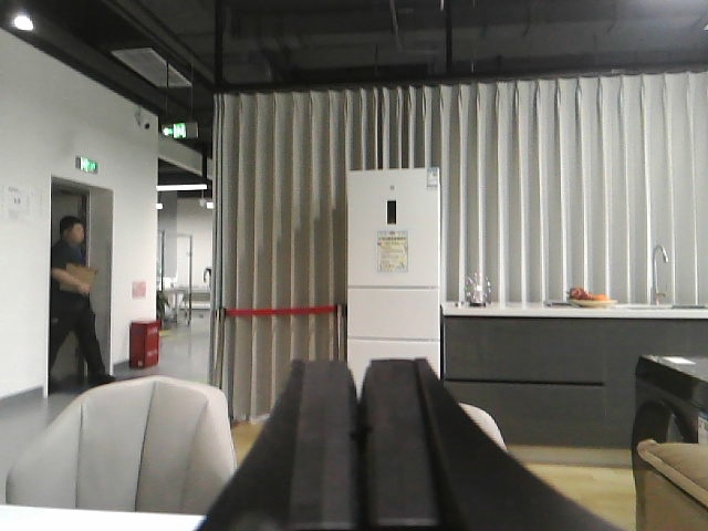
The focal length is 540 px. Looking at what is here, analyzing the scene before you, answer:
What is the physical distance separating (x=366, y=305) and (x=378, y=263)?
10.42 inches

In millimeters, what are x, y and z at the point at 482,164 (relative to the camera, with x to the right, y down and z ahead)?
(906, -605, 3735)

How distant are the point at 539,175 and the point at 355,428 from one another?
3.811 m

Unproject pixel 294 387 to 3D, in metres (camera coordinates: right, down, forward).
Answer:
(-0.010, 0.025, 0.101)

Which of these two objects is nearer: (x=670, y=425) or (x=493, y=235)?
(x=670, y=425)

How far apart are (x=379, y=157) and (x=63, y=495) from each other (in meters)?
3.083

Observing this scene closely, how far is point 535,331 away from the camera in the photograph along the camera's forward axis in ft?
10.878

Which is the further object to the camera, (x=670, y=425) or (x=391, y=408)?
(x=670, y=425)

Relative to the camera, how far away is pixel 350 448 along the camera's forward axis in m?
0.085

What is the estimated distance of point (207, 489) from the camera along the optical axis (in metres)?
1.153

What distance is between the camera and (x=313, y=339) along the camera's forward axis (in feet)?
13.108

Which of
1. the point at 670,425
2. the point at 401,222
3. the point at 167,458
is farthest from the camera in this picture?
the point at 401,222

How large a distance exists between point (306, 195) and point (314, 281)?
636 mm

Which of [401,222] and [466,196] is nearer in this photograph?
[401,222]

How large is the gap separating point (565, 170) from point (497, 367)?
1.373 m

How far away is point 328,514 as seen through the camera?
0.233ft

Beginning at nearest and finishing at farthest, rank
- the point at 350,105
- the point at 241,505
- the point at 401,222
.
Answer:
the point at 241,505 < the point at 401,222 < the point at 350,105

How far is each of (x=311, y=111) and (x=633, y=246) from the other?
2.366 meters

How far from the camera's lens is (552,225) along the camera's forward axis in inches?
142.99

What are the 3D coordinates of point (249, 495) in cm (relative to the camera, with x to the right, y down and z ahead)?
(-1.4, 3.3, 7.4)

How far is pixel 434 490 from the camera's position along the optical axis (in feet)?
0.257

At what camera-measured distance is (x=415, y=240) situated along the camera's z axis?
320.6 centimetres

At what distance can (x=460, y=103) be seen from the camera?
3.775 metres
